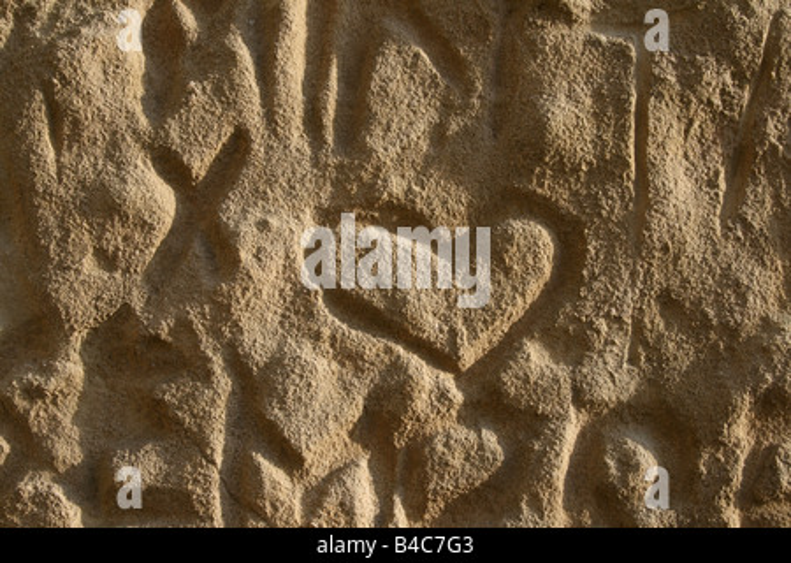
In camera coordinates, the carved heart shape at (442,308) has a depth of 25.9in.
